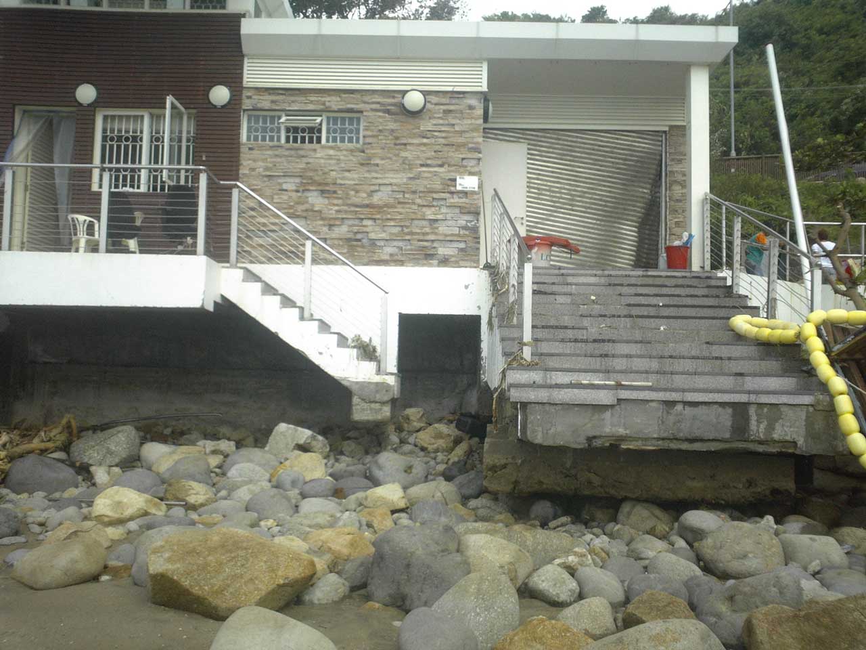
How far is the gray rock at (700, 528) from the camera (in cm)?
653.1
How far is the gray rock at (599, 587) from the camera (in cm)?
569.5
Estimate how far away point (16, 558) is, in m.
6.344
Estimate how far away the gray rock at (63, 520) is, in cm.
734.8
